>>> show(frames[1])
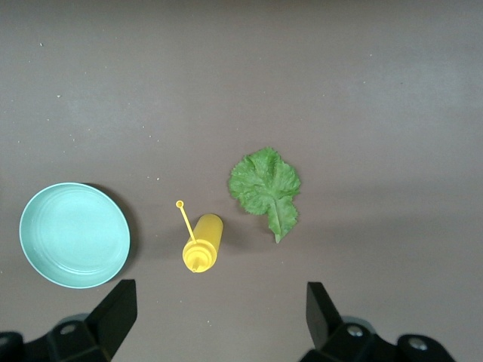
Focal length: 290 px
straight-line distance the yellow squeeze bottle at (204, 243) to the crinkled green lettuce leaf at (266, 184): 170 mm
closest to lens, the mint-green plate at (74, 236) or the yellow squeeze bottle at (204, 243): the yellow squeeze bottle
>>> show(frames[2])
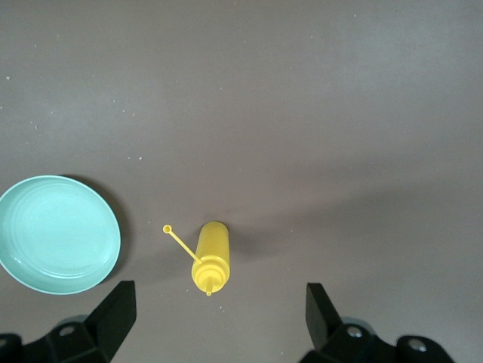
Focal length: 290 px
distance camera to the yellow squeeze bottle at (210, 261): 359 mm
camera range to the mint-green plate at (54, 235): 479 mm
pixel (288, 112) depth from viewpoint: 466 mm
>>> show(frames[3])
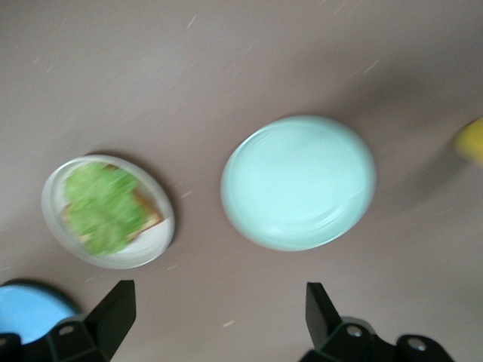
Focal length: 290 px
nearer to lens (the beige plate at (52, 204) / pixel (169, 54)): pixel (169, 54)
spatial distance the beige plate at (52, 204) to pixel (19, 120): 133 mm
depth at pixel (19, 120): 430 mm
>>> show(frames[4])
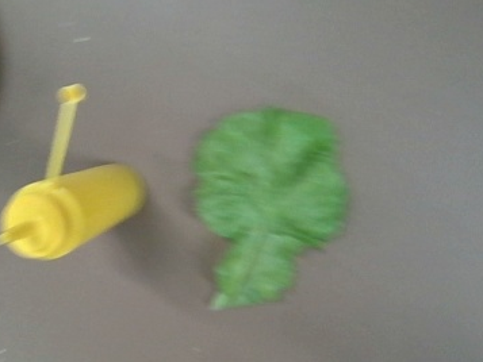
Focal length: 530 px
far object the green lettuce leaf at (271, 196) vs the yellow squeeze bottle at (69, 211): the green lettuce leaf
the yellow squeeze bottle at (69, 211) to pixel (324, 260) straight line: 214 mm
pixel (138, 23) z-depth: 420 mm
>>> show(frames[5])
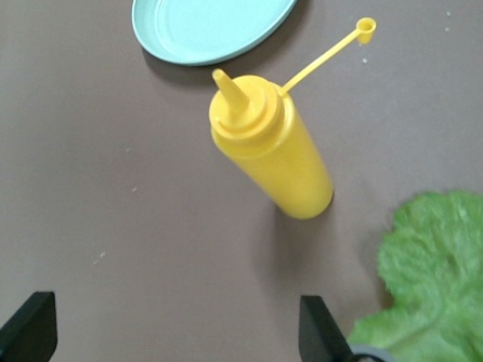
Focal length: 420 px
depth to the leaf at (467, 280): 284 mm
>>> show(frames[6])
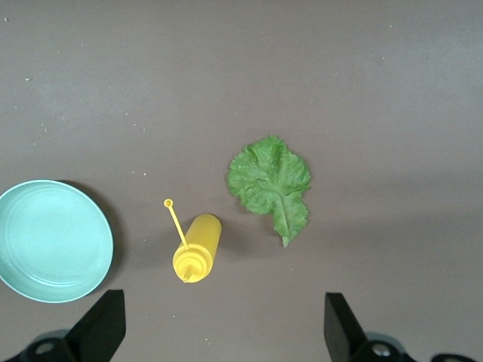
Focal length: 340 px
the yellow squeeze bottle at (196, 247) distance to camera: 408 mm
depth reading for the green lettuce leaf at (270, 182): 522 mm
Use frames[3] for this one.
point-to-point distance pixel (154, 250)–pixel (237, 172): 198 mm
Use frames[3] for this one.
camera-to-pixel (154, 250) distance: 481 mm
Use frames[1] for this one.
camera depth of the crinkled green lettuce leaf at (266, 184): 523 mm
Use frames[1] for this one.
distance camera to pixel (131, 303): 146 mm
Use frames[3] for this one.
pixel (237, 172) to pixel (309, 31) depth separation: 70 mm
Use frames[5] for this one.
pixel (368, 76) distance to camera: 363 mm
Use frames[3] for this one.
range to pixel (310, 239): 449 mm
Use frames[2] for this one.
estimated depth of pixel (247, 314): 532 mm
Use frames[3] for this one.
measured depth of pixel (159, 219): 458 mm
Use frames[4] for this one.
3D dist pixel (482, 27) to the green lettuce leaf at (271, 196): 188 mm
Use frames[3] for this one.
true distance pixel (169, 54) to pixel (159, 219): 240 mm
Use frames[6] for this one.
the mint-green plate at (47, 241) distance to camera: 553 mm
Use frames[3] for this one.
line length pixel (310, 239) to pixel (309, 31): 289 mm
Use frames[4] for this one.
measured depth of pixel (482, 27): 399 mm
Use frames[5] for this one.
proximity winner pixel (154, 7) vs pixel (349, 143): pixel (349, 143)
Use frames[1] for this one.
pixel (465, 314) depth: 567 mm
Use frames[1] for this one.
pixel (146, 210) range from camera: 541 mm
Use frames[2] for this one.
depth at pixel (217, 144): 470 mm
